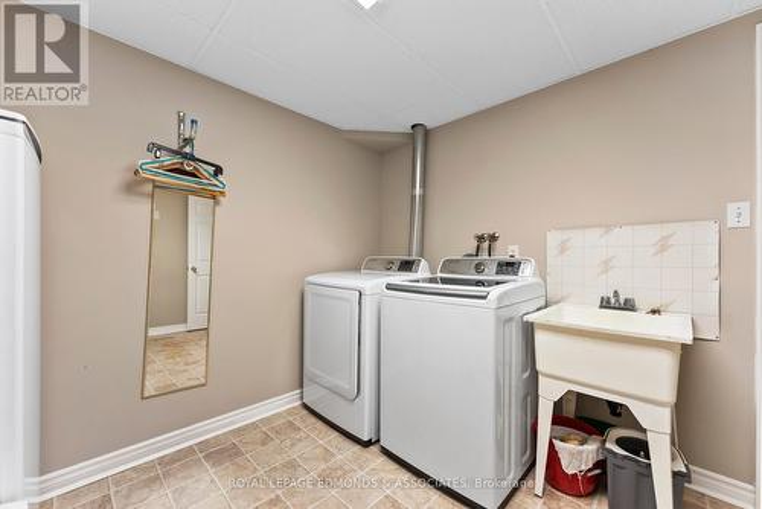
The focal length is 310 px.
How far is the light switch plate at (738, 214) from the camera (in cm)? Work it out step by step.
Endpoints: (738, 201), (738, 228)
Physical span ≈ 12.9 cm
Span in pixels = 228 − 201 = 27 px
Depth = focal length × physical span / span in pixels = 310 × 12.9 / 27 = 148.1 cm
